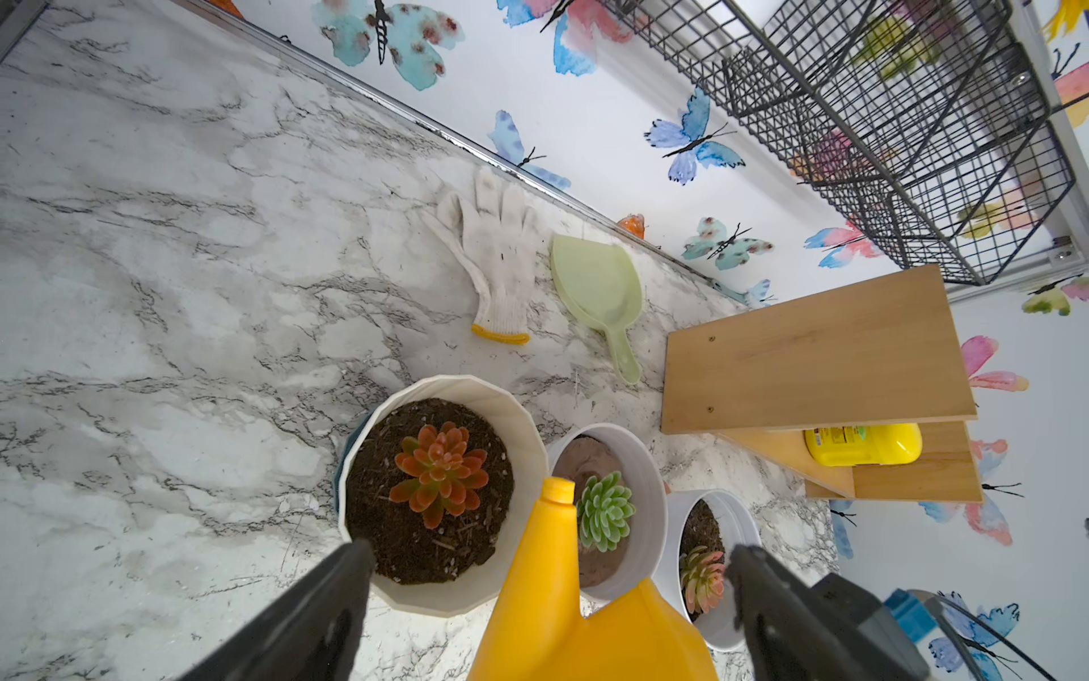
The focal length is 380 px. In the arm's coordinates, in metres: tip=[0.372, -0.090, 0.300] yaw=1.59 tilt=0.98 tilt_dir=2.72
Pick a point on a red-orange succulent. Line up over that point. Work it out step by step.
Red-orange succulent: at (444, 469)
Where the gripper would land: (384, 530)
Gap right in the image ≈ 0.027 m
Gap up in the image ≈ 0.036 m
Image right, in the arm's axes = (cos(yaw), sin(yaw)) = (cos(1.59), sin(1.59)) = (-0.019, 1.000)
Image up, in the arm's axes = (-sin(yaw), cos(yaw)) = (-1.000, -0.019)
Move = gap right · image right + gap up · image up = 0.027 · (-0.019, 1.000) + 0.036 · (-1.000, -0.019) = (-0.037, 0.026) m
Target = tip + move = (0.372, -0.090) + (-0.037, 0.026) = (0.335, -0.064) m
Length of the move = √((-0.037)² + 0.026²) = 0.045 m
Already lined up (within 0.02 m)? 0.045 ≥ 0.02, so no
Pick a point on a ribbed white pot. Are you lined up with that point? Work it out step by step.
Ribbed white pot: at (448, 599)
Where the gripper would land: (384, 530)
Gap right in the image ≈ 0.040 m
Gap up in the image ≈ -0.038 m
Image right, in the arm's axes = (cos(yaw), sin(yaw)) = (cos(1.59), sin(1.59)) = (-0.019, 1.000)
Image up, in the arm's axes = (-sin(yaw), cos(yaw)) = (-1.000, -0.019)
Move = gap right · image right + gap up · image up = 0.040 · (-0.019, 1.000) + (-0.038) · (-1.000, -0.019) = (0.037, 0.041) m
Target = tip + move = (0.372, -0.090) + (0.037, 0.041) = (0.409, -0.049) m
Length of the move = √(0.037² + 0.041²) = 0.055 m
Lined up (within 0.02 m)? 0.055 ≥ 0.02, so no
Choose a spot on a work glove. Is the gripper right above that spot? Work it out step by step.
Work glove: at (485, 228)
Where the gripper would land: (384, 530)
Gap right in the image ≈ 0.077 m
Gap up in the image ≈ 0.301 m
Image right, in the arm's axes = (cos(yaw), sin(yaw)) = (cos(1.59), sin(1.59)) = (-0.019, 1.000)
Image up, in the arm's axes = (-sin(yaw), cos(yaw)) = (-1.000, -0.019)
Move = gap right · image right + gap up · image up = 0.077 · (-0.019, 1.000) + 0.301 · (-1.000, -0.019) = (-0.302, 0.071) m
Target = tip + move = (0.372, -0.090) + (-0.302, 0.071) = (0.070, -0.019) m
Length of the move = √((-0.302)² + 0.071²) = 0.310 m
Lined up (within 0.02 m)? 0.310 ≥ 0.02, so no
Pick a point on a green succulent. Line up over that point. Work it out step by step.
Green succulent: at (607, 507)
Where the gripper would land: (384, 530)
Gap right in the image ≈ 0.166 m
Gap up in the image ≈ 0.015 m
Image right, in the arm's axes = (cos(yaw), sin(yaw)) = (cos(1.59), sin(1.59)) = (-0.019, 1.000)
Image up, in the arm's axes = (-sin(yaw), cos(yaw)) = (-1.000, -0.019)
Move = gap right · image right + gap up · image up = 0.166 · (-0.019, 1.000) + 0.015 · (-1.000, -0.019) = (-0.018, 0.166) m
Target = tip + move = (0.372, -0.090) + (-0.018, 0.166) = (0.354, 0.076) m
Length of the move = √((-0.018)² + 0.166²) = 0.167 m
Already lined up (within 0.02 m)? 0.167 ≥ 0.02, so no
